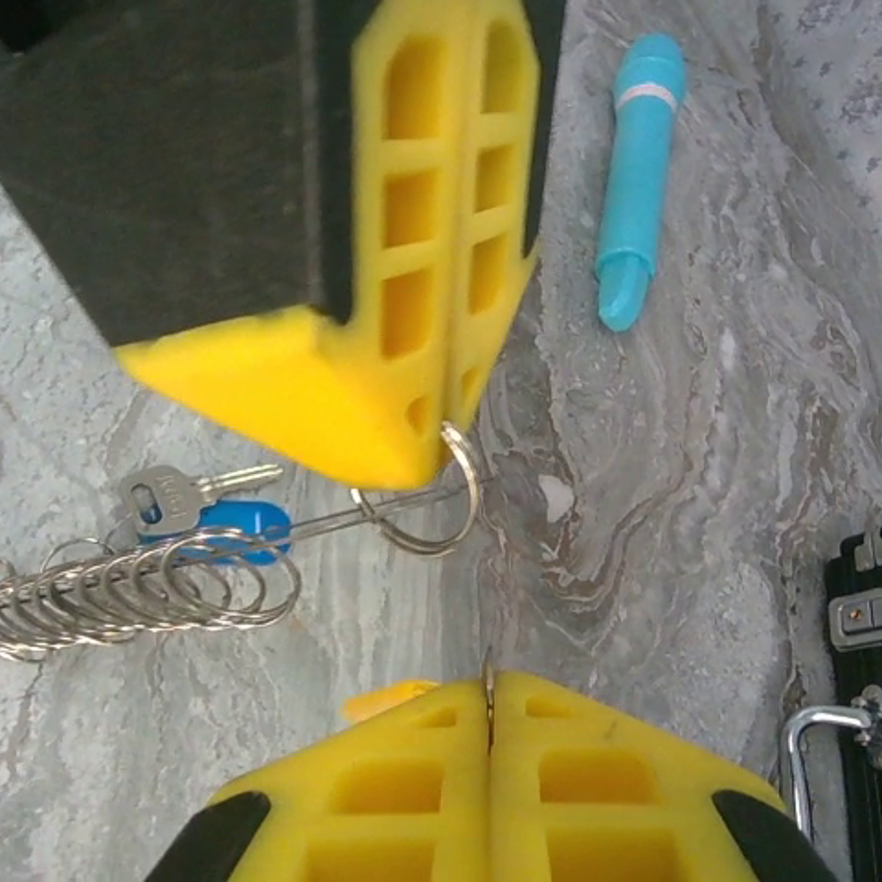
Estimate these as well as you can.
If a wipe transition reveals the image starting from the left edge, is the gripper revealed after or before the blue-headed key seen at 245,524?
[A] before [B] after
[B]
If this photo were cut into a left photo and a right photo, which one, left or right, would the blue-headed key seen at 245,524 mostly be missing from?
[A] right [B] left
[A]
